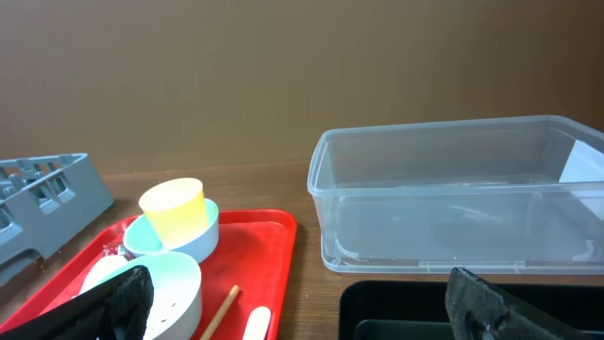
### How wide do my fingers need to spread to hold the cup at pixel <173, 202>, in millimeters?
About 68 millimeters, judging by the image.

